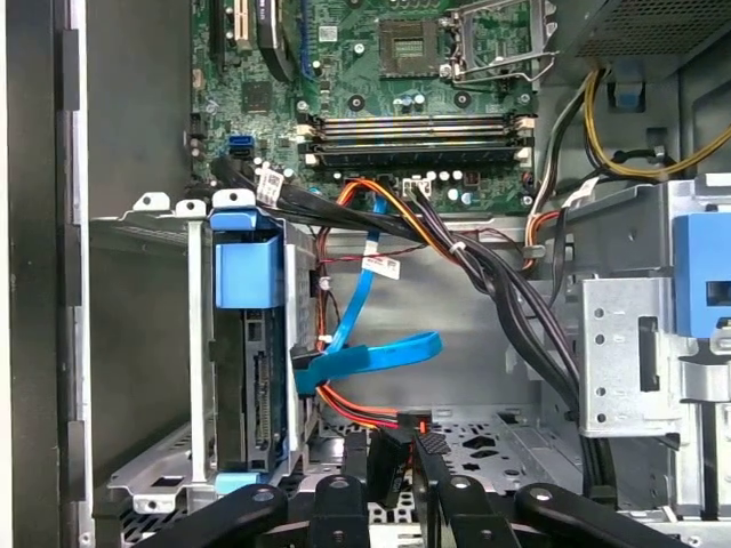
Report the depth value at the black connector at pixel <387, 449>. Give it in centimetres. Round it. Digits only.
15
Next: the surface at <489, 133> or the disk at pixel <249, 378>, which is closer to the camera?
disk at pixel <249, 378>
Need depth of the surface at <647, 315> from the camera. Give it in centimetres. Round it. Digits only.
17
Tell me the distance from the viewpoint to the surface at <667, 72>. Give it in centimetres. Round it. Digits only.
31
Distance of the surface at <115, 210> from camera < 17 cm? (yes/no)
no
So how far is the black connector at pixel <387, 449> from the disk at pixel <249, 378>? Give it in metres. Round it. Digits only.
0.07
